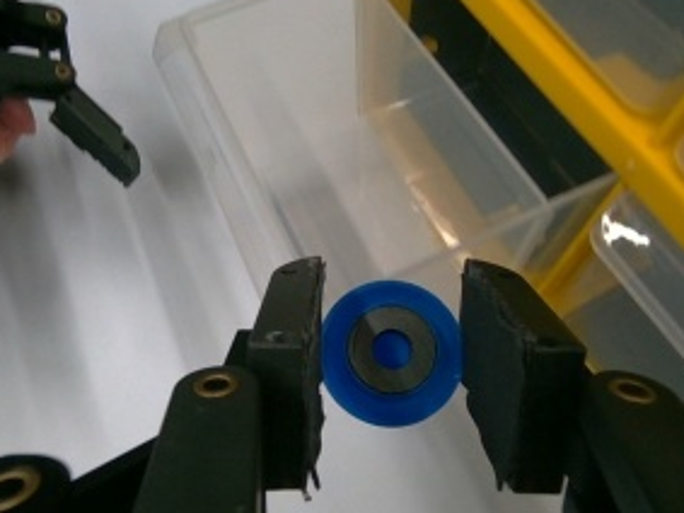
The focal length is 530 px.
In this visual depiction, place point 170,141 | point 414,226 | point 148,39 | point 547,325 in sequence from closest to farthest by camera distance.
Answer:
point 547,325, point 414,226, point 170,141, point 148,39

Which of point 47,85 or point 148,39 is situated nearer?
point 47,85

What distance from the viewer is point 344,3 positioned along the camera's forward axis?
20.5 centimetres

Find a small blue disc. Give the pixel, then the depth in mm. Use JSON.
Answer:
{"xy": [392, 354], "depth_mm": 88}

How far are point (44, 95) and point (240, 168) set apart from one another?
113 mm

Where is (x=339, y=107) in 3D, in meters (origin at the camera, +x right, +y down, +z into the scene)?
(-0.001, -0.072, 0.253)

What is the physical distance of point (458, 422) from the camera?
214mm

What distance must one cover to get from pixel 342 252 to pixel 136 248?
0.100 metres

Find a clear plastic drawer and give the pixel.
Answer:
(312, 153)

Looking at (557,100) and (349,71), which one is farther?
(349,71)

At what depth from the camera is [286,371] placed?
0.239 feet

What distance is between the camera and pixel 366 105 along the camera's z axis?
250 millimetres

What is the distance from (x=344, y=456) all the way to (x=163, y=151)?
0.181m

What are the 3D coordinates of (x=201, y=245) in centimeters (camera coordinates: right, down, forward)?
(-6.8, -0.5, 25.3)

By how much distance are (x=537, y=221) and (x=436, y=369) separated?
7.3 cm

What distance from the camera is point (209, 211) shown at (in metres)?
0.262

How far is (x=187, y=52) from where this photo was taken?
16.7cm

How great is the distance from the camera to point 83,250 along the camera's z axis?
0.253 m

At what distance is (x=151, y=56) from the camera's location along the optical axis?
0.312 metres
